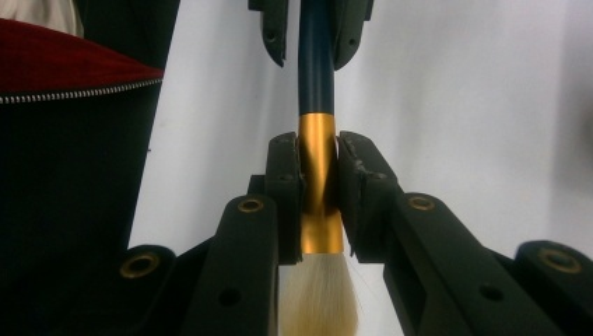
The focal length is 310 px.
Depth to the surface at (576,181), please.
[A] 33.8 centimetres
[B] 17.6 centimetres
B
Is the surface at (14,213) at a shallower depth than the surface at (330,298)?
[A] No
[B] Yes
A
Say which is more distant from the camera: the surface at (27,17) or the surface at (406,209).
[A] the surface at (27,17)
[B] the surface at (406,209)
A
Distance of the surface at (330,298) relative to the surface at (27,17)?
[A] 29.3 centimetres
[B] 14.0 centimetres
A
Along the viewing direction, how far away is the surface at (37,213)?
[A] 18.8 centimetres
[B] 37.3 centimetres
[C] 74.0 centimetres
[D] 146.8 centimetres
A
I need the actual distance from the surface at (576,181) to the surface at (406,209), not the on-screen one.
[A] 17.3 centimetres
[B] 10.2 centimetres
A
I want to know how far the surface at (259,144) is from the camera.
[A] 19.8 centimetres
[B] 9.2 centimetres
A
